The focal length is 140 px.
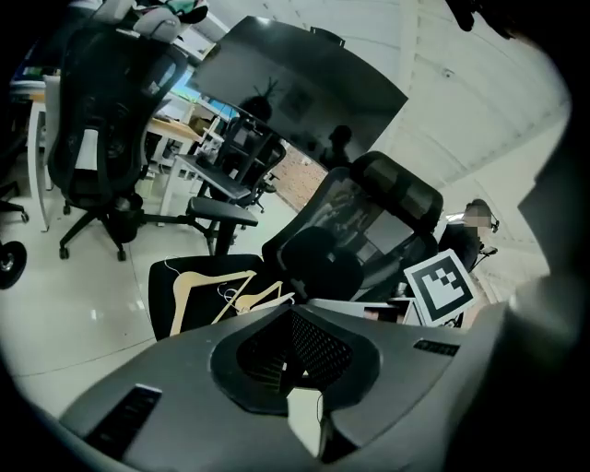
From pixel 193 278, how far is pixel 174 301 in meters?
0.084

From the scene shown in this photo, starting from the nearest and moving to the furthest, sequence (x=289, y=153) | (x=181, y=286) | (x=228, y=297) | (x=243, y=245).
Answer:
1. (x=181, y=286)
2. (x=228, y=297)
3. (x=243, y=245)
4. (x=289, y=153)

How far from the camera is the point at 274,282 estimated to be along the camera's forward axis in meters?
0.596

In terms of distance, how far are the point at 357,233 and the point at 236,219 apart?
43.3 cm

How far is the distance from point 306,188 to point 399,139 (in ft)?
9.686

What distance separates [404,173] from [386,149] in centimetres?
348.1

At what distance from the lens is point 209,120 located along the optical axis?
1.500m

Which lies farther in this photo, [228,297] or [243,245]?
[243,245]

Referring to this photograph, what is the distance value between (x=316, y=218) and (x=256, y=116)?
2.156 ft

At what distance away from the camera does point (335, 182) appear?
21.87 inches

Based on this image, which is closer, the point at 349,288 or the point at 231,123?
the point at 349,288

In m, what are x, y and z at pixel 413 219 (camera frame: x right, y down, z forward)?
(0.449, -0.050, 0.417)

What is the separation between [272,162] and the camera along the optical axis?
1.078m

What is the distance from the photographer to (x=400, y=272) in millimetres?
415

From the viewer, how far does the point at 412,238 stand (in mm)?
423

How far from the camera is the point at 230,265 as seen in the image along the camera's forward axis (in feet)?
1.589

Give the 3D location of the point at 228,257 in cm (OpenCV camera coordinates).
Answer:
(-24.3, 9.3, 50.0)

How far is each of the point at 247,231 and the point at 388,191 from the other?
1640 mm

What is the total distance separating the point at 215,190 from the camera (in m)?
1.072

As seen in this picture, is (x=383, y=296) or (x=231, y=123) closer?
(x=383, y=296)

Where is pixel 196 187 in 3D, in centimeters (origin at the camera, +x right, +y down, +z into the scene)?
(-128.5, -62.0, 162.0)

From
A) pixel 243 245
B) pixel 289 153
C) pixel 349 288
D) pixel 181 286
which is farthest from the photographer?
pixel 289 153

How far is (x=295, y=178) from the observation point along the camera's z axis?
4.586 metres
